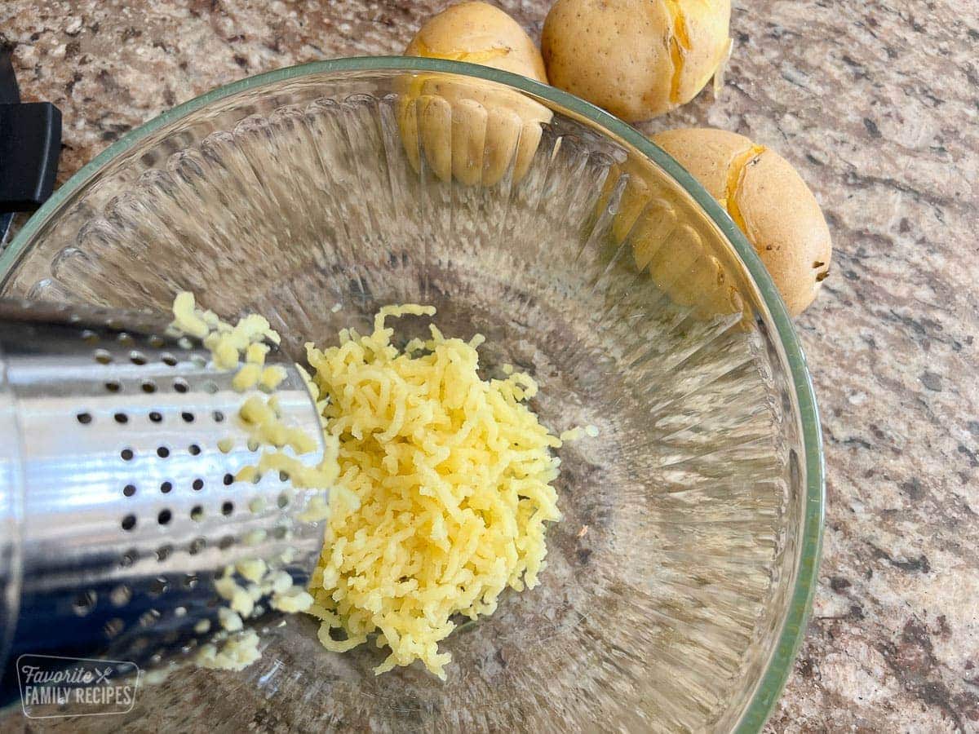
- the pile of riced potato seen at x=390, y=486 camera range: 36.2 centimeters
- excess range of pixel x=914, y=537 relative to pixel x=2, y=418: 15.4 centimeters
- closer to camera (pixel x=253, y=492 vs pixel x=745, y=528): Pixel x=253, y=492
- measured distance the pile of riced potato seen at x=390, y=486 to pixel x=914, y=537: 20.7 centimeters
